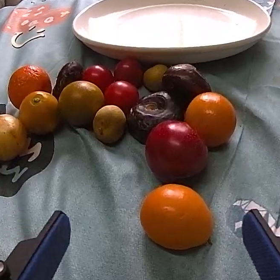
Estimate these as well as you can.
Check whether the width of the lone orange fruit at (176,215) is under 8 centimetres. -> yes
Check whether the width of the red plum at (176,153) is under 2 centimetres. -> no
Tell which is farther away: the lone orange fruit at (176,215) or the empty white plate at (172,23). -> The empty white plate is more distant.
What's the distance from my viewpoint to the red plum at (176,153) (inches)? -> 6.1 inches or so.
